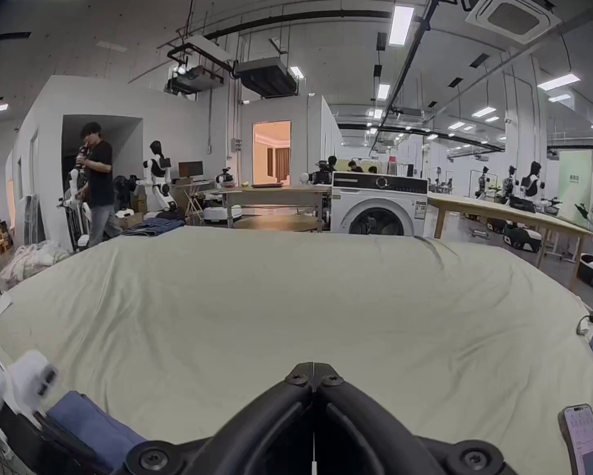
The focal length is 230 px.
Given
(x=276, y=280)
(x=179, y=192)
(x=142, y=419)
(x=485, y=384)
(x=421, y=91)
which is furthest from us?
(x=421, y=91)

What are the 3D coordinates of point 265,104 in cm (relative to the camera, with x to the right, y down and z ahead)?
(-92.0, -384.4, 601.4)

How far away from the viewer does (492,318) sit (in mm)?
339

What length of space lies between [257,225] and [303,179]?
1234 mm

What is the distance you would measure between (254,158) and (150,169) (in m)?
3.88

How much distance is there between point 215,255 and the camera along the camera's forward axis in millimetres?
729

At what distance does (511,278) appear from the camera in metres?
0.50

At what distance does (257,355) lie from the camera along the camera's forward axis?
30.3 cm

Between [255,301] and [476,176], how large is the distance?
7.54m

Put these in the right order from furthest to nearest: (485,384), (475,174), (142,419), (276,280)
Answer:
(475,174) > (276,280) > (485,384) > (142,419)

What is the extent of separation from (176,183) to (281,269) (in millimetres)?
5298

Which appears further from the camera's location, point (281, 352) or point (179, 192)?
point (179, 192)

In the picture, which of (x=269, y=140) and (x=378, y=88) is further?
(x=269, y=140)

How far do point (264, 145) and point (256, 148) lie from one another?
33.9cm

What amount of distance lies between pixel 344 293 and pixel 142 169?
5281 millimetres

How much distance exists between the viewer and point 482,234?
3386 millimetres

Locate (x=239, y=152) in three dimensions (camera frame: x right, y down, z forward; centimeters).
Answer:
(-165.5, -247.4, 640.2)

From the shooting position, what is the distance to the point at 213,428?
18.4 centimetres

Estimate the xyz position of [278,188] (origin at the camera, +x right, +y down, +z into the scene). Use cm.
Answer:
(-12.9, -34.4, 160.2)

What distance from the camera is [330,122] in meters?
7.01

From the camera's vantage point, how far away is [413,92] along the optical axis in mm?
6833

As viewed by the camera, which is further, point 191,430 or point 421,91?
point 421,91

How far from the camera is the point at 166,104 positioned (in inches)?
175.60
